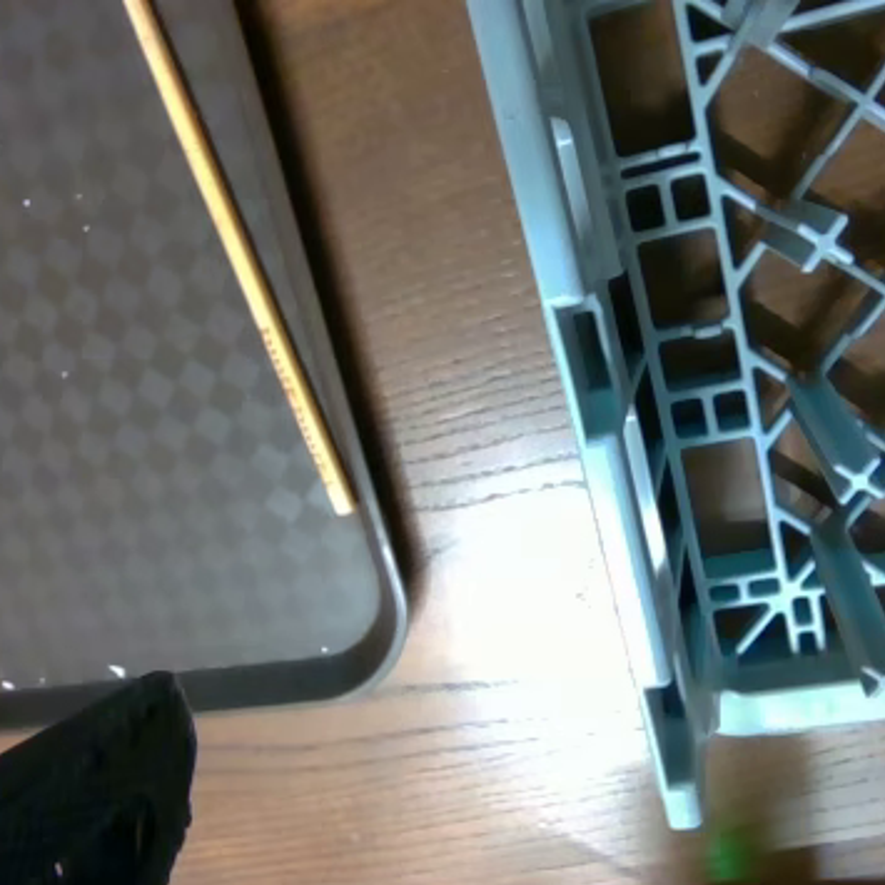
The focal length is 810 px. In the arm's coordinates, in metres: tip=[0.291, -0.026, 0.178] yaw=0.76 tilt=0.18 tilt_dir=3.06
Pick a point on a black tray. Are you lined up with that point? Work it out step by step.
Black tray: pixel (53, 524)
Spot straight below the gripper: (605, 486)
Error right in the picture ≈ -0.229 m
Error up in the picture ≈ -0.064 m
Picture right, in the arm's axes = (cos(yaw), sin(yaw)) = (cos(0.76), sin(0.76)) = (0.725, 0.689)
Picture up, in the arm's axes = (-sin(yaw), cos(yaw)) = (-0.689, 0.725)
Move = error right · picture right + error up · picture up = -0.229 · (0.725, 0.689) + (-0.064) · (-0.689, 0.725) = (-0.122, -0.204) m
Target = tip + move = (0.291, -0.026) + (-0.122, -0.204) = (0.169, -0.230) m
Length of the move = √((-0.122)² + (-0.204)²) = 0.238 m
Lined up (within 0.02 m)? 0.238 ≥ 0.02, so no
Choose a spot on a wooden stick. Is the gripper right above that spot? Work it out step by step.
Wooden stick: pixel (315, 422)
Spot straight below the gripper: (605, 486)
Error right in the picture ≈ -0.111 m
Error up in the picture ≈ -0.016 m, after correcting for the viewing angle (in raw pixels, the point is above the landing spot)
Picture right, in the arm's axes = (cos(yaw), sin(yaw)) = (cos(0.76), sin(0.76)) = (0.725, 0.689)
Picture up, in the arm's axes = (-sin(yaw), cos(yaw)) = (-0.689, 0.725)
Move = error right · picture right + error up · picture up = -0.111 · (0.725, 0.689) + (-0.016) · (-0.689, 0.725) = (-0.069, -0.088) m
Target = tip + move = (0.291, -0.026) + (-0.069, -0.088) = (0.222, -0.114) m
Length of the move = √((-0.069)² + (-0.088)²) = 0.112 m
Lined up (within 0.02 m)? 0.112 ≥ 0.02, so no
